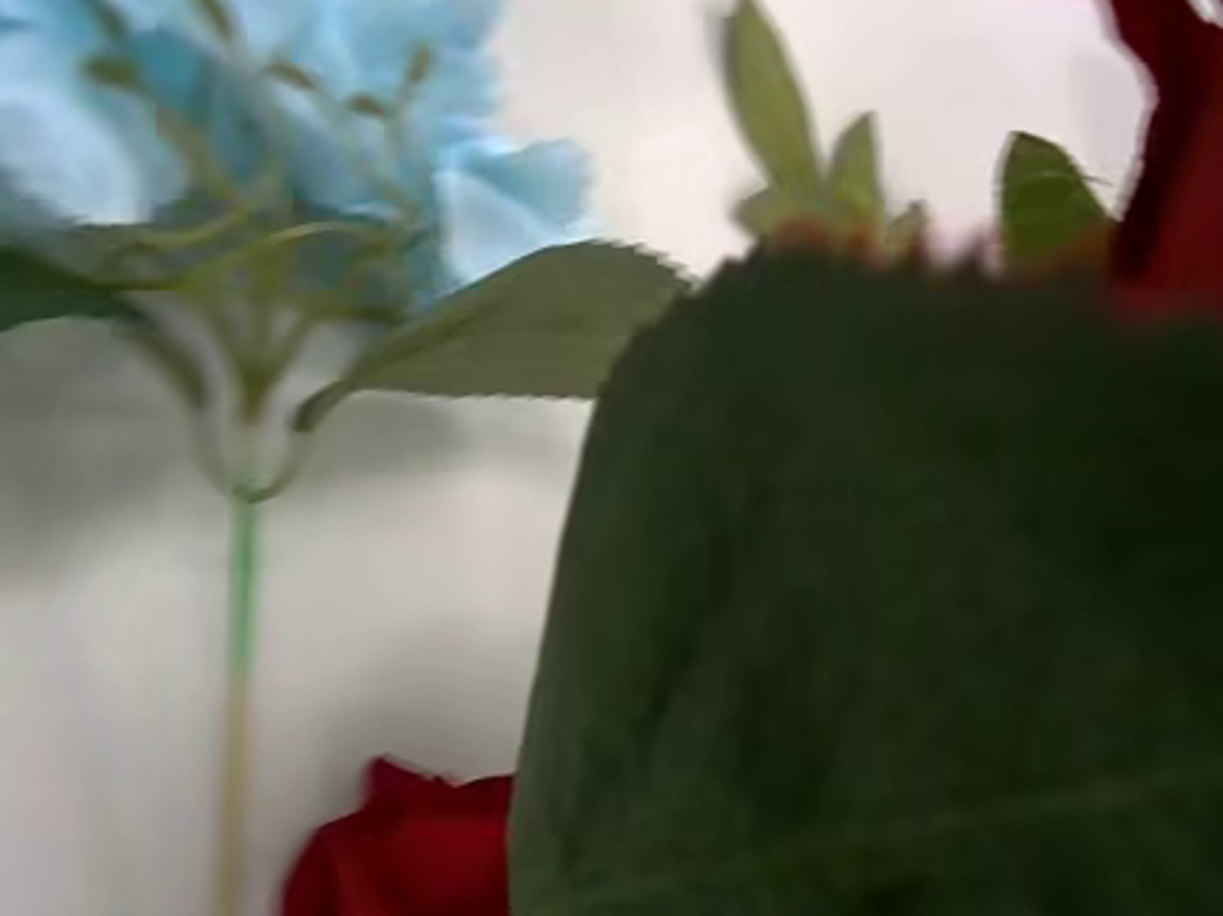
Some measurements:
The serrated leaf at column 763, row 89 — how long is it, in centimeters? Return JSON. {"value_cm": 6.7}
